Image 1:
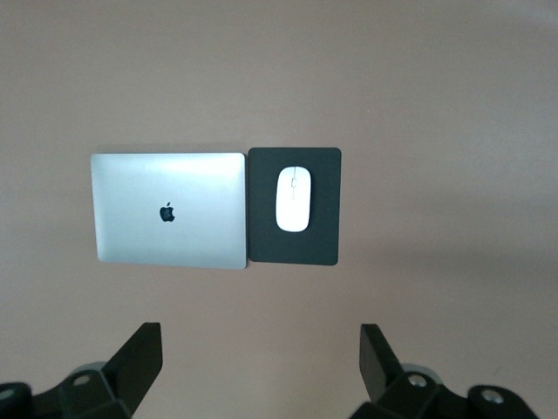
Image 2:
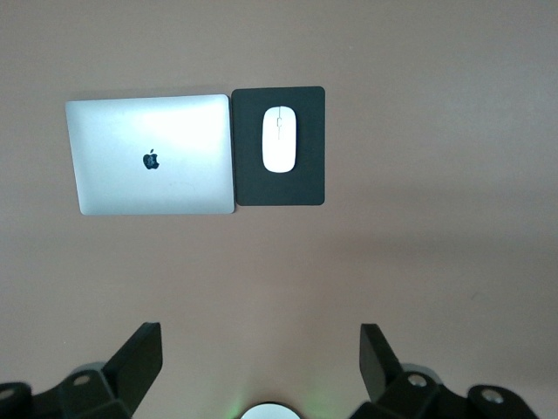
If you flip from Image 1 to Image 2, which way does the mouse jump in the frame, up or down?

up

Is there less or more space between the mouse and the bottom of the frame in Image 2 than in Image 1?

more

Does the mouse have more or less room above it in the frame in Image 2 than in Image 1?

less

